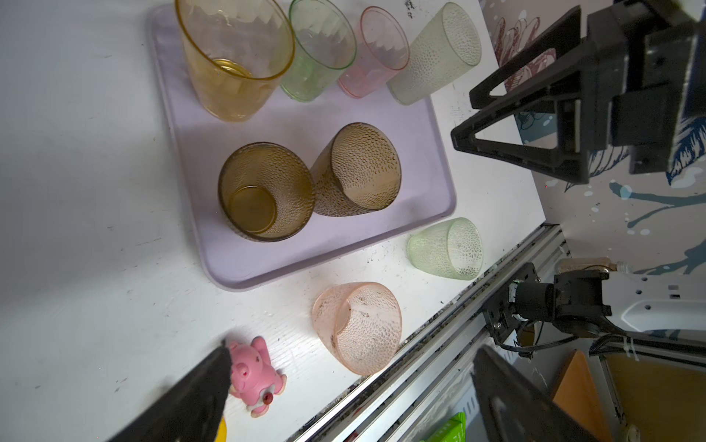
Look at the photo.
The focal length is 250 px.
Question: Which direction, right or left, gets the amber smooth tumbler at pixel (229, 86) over to the pink dimpled plastic tumbler at pixel (373, 57)?
A. left
B. right
Answer: B. right

Question: Hey, in this wrist-cam shot, is the pale green dimpled tumbler at pixel (445, 251) down or up from the amber smooth tumbler at pixel (229, 86)?
A. up
B. down
Answer: B. down

Question: When the amber smooth tumbler at pixel (229, 86) is the comparison point, does the pink dimpled plastic tumbler at pixel (373, 57) sit farther from the camera or closer to it?
A. closer
B. farther
Answer: B. farther

Question: If you start at the pink dimpled plastic tumbler at pixel (373, 57) and move toward the pale green dimpled tumbler at pixel (445, 251) in the picture, do you go down or up?
A. down
B. up
Answer: A. down

Question: Which lateral side of the pale green dimpled tumbler at pixel (445, 251), as seen in the photo, are the fingertips on?
A. right
B. left
Answer: B. left

Question: With respect to the camera, is the pale green dimpled tumbler at pixel (445, 251) moved farther or closer when it's brought to the amber smooth tumbler at pixel (229, 86)?
A. closer
B. farther
Answer: A. closer

